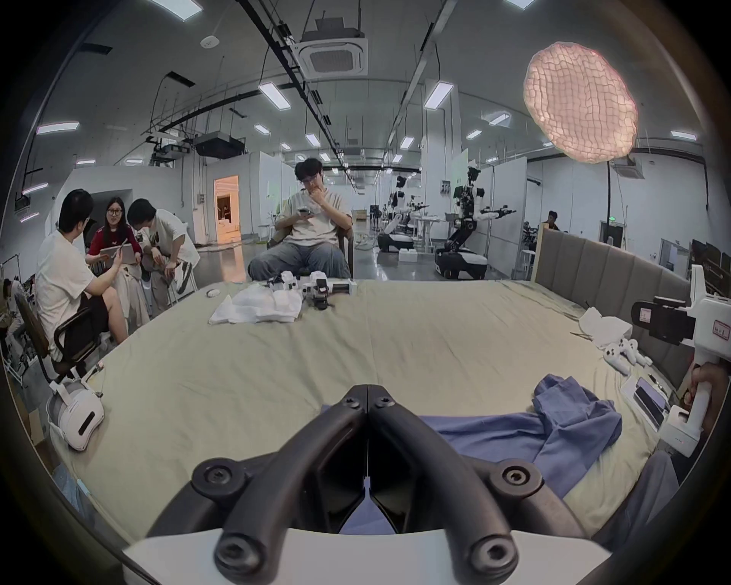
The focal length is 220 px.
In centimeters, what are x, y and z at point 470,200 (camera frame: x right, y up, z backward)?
(133.3, 118.2, -237.9)

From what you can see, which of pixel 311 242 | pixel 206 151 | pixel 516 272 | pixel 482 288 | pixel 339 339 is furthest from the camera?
pixel 206 151

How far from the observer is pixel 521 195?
217.1 centimetres

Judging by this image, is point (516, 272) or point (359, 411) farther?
point (516, 272)

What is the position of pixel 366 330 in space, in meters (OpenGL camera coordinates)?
(0.001, -0.112, -0.631)

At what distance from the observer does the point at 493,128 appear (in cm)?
501.8

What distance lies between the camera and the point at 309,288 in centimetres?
82.4

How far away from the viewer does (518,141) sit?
5156 mm

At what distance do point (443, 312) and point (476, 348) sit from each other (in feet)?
0.74

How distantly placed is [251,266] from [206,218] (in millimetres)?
7153

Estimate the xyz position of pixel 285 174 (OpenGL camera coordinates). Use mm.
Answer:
(-3001, 4426, -6909)

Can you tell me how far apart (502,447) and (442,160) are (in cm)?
649.6

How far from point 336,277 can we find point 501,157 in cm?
838.6

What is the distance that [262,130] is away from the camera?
5.19m

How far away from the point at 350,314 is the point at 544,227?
1.25 metres

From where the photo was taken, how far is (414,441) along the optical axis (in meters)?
0.06

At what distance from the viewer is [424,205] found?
3898mm

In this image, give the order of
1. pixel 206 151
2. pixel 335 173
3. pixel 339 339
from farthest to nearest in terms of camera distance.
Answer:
pixel 335 173 → pixel 206 151 → pixel 339 339

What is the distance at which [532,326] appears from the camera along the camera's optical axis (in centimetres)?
62.9

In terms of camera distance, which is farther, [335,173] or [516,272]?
[335,173]

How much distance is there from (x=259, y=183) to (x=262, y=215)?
1074mm

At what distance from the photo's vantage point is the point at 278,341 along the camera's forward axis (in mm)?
558
